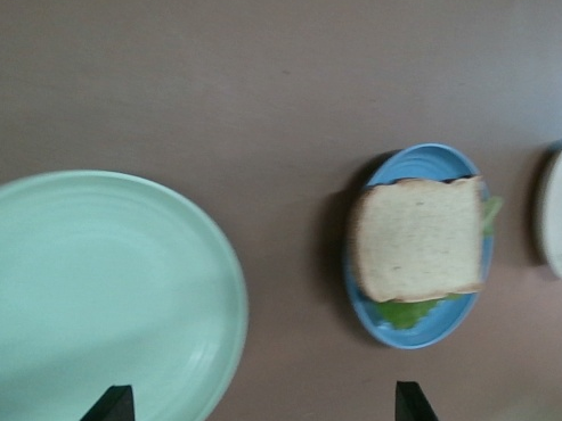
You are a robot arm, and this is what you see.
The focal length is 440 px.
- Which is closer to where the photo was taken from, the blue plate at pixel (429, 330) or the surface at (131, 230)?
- the surface at (131, 230)
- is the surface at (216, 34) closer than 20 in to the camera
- yes
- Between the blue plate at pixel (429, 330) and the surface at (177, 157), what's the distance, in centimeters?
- 30.3 cm
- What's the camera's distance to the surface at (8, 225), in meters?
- 0.254 m
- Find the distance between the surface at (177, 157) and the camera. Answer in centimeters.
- 31.4 cm
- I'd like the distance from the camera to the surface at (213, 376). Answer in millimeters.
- 323 mm
